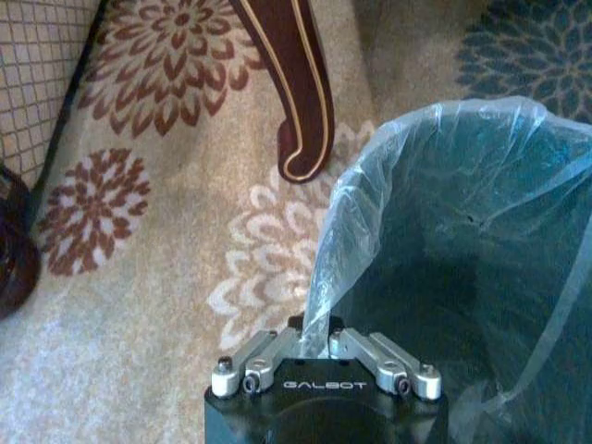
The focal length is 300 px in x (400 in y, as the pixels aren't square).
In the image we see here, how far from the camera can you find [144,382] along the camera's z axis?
478 mm

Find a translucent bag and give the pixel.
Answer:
(444, 177)

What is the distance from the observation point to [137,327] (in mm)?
520

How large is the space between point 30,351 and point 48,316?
0.05 metres

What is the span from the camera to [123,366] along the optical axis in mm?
496

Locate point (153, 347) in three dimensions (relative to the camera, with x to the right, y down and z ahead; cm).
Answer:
(-24.9, 15.5, 50.2)

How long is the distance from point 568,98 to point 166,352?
2.366 feet

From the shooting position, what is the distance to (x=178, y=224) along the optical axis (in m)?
0.59

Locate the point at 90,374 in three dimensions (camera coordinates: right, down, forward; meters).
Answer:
(-0.352, 0.188, 0.495)

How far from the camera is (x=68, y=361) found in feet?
1.66

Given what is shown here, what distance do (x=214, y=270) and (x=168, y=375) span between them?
0.15m

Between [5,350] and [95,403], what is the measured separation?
0.19m

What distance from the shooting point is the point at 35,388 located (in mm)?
487

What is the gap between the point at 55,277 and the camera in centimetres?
56.1

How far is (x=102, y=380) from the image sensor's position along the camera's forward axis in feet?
1.60
